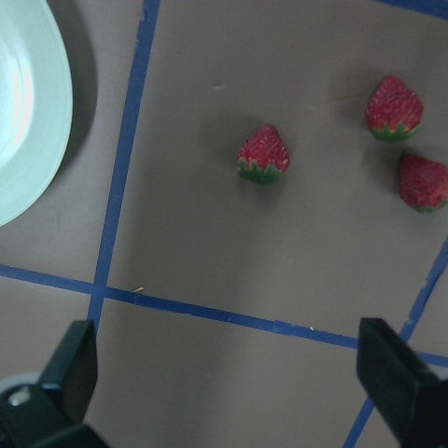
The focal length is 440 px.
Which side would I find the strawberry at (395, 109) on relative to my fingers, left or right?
The strawberry at (395, 109)? right.
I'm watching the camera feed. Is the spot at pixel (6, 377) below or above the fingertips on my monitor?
The spot at pixel (6, 377) appears below the fingertips in the image.
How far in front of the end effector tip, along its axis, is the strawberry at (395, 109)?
Looks like 0.112m.
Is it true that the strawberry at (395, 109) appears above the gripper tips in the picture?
Yes.
